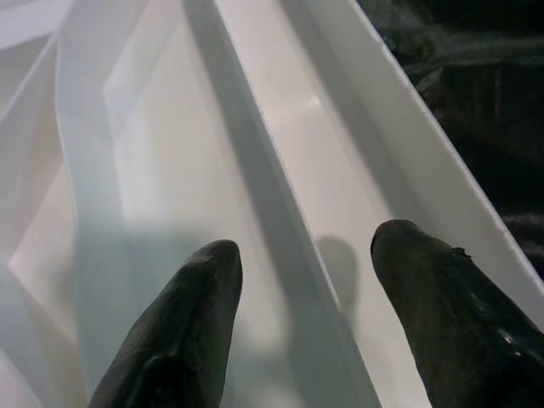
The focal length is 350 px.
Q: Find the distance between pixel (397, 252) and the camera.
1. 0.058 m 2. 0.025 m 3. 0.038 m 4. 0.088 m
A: 4
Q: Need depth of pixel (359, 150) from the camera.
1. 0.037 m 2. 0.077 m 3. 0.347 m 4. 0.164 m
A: 4
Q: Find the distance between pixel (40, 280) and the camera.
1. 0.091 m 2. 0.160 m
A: 2
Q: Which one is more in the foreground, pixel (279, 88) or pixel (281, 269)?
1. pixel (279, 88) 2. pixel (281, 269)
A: 2
